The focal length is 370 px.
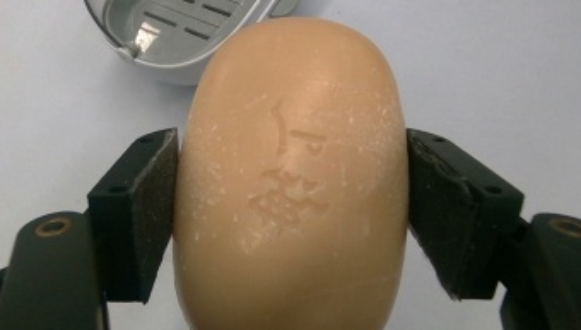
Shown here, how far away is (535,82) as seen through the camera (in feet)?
0.74

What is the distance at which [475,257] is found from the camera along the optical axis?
78 millimetres

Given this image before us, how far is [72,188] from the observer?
0.663 ft

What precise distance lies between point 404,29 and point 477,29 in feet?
0.14

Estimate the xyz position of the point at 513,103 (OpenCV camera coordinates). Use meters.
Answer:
(0.128, -0.036, 0.222)

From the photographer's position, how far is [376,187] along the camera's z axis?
8.7 centimetres

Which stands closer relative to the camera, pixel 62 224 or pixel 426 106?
pixel 62 224

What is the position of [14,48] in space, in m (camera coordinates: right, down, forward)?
(-0.177, -0.075, 0.223)

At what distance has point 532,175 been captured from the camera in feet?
0.70

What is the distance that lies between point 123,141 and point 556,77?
0.26m

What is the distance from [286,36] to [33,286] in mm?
78

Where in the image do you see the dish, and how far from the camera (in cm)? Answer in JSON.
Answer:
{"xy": [185, 5], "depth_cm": 19.4}

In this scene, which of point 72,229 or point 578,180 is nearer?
point 72,229

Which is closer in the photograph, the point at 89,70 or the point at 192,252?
the point at 192,252

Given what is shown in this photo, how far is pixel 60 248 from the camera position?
63 millimetres

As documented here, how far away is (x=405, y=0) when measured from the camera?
235mm

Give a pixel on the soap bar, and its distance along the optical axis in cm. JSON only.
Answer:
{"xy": [291, 190], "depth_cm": 8.0}

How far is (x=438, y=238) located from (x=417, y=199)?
0.041 ft

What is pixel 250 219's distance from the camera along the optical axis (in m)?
0.08
